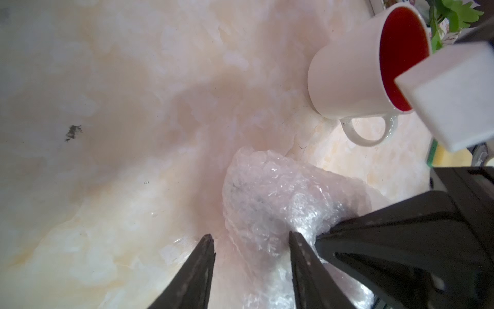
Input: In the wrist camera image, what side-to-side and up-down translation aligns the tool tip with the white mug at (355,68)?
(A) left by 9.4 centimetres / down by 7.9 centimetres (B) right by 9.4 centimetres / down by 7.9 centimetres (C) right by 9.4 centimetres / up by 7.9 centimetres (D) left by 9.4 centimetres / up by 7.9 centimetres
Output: C
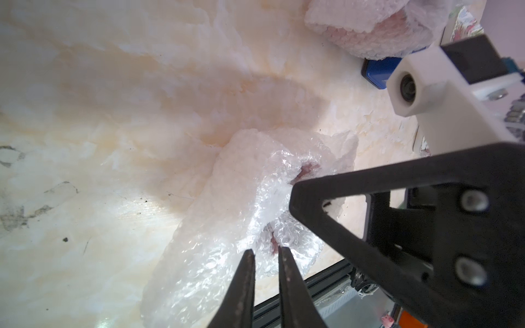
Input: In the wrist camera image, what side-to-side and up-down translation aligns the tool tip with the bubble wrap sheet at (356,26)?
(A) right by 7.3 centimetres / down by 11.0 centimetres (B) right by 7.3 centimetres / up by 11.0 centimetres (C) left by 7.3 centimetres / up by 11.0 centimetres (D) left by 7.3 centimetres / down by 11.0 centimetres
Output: B
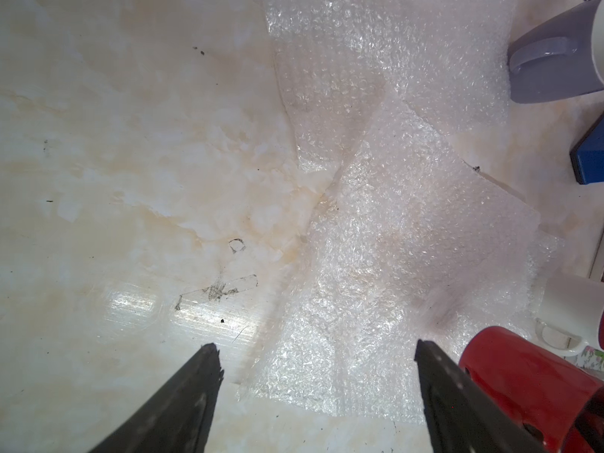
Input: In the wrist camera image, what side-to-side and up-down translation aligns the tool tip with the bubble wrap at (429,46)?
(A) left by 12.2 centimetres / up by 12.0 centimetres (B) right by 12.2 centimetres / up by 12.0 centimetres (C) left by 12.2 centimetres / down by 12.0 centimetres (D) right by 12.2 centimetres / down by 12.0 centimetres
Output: B
